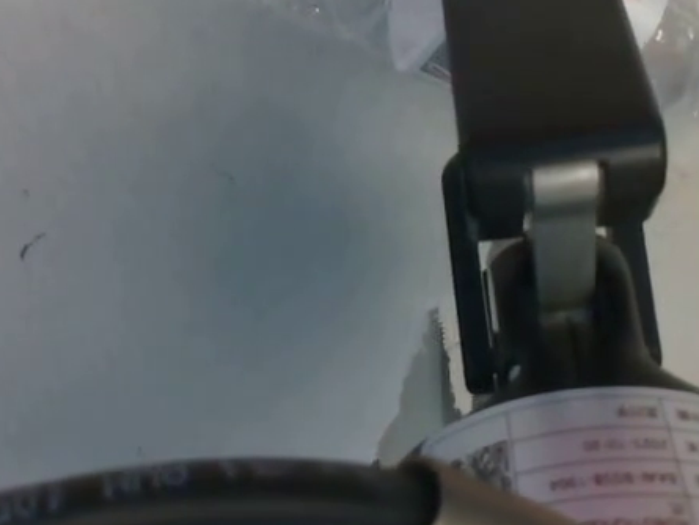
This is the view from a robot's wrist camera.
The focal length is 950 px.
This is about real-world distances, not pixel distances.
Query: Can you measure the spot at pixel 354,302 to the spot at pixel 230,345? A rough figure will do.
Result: 0.06 m
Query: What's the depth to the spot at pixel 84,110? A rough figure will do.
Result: 0.32 m
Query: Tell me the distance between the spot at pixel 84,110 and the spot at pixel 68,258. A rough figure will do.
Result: 0.07 m
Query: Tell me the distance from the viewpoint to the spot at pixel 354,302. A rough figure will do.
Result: 0.38 m
